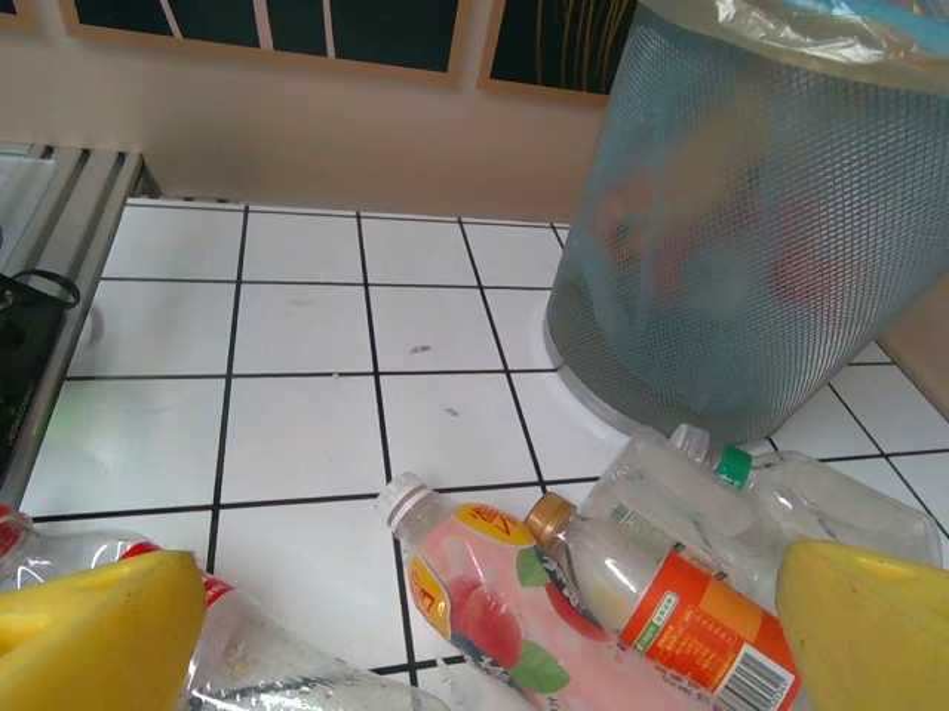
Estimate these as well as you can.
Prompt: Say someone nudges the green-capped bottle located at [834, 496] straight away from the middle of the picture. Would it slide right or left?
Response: Right.

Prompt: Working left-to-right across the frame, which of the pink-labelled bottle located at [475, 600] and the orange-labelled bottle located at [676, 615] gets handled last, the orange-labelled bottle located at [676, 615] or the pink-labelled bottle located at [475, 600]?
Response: The orange-labelled bottle.

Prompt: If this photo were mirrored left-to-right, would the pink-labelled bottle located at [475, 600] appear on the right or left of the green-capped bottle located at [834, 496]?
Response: Right.

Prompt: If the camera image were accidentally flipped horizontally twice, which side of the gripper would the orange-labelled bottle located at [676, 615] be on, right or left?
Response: Right.

